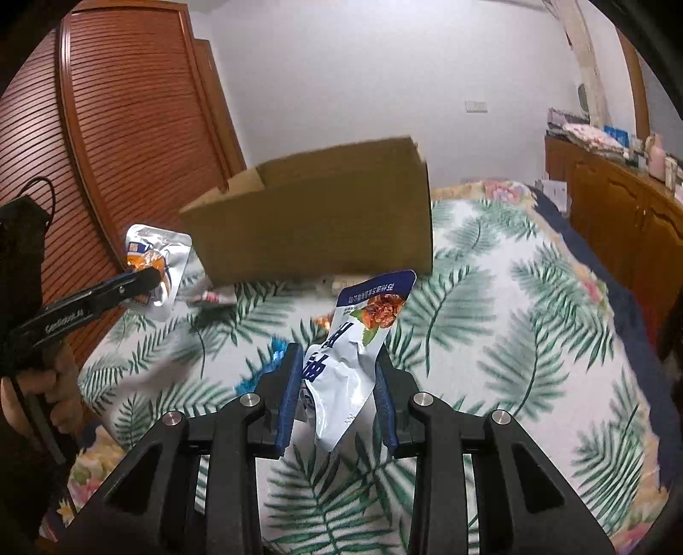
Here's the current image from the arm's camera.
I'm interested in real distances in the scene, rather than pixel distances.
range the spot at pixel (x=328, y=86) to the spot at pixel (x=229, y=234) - 1.94 metres
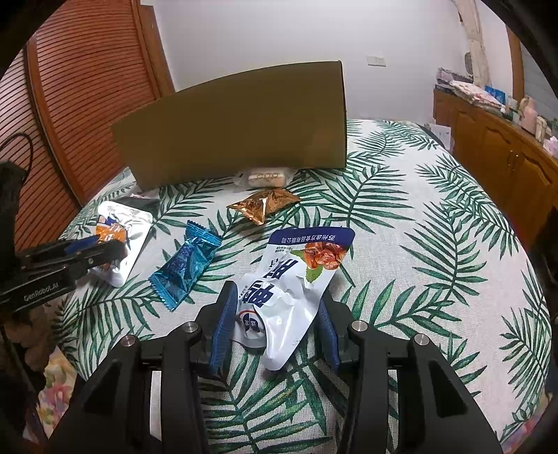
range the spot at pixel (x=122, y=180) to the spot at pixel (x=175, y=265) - 0.37 metres
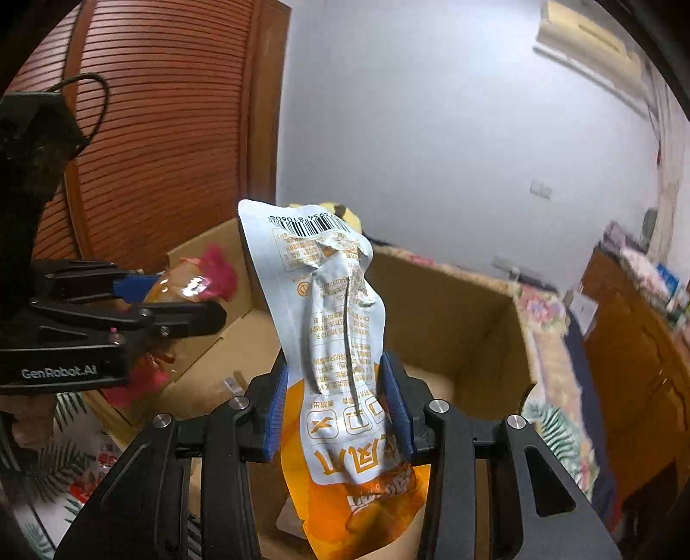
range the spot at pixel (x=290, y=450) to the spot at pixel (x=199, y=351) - 0.23 metres
